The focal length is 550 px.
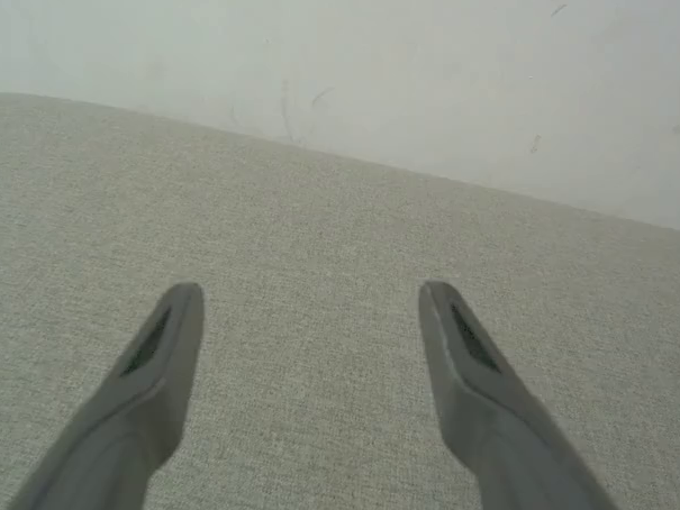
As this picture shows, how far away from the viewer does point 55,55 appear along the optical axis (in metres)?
0.60

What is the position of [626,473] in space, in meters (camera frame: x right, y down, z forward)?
(0.118, 0.090, 0.236)

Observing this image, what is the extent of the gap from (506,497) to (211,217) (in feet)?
0.97

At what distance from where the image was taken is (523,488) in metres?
0.07

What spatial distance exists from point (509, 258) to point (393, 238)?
0.07 metres

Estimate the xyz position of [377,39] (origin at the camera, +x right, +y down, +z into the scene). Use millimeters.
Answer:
(36, -216, 542)

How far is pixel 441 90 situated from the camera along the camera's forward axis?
1.843 ft

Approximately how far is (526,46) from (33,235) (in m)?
0.45

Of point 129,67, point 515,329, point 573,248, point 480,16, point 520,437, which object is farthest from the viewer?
point 129,67

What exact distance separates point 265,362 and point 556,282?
191 mm

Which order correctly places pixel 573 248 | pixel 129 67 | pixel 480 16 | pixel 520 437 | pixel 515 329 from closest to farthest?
pixel 520 437, pixel 515 329, pixel 573 248, pixel 480 16, pixel 129 67

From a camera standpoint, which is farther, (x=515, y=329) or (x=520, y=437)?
(x=515, y=329)

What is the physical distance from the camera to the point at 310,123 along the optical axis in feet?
1.99

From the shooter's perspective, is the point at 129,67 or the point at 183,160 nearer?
the point at 183,160

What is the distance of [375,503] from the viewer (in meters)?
0.21

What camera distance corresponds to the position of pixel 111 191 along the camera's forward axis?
354mm

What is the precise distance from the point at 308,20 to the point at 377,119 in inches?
4.90

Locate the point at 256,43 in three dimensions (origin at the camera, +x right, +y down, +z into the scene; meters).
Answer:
(-0.087, -0.221, 0.562)

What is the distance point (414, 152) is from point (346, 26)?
15.2 centimetres

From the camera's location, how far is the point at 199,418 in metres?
0.23

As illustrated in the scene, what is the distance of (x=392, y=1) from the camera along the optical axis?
51.7cm

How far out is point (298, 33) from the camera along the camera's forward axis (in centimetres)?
55.0

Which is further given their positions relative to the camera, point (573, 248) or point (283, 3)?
point (283, 3)
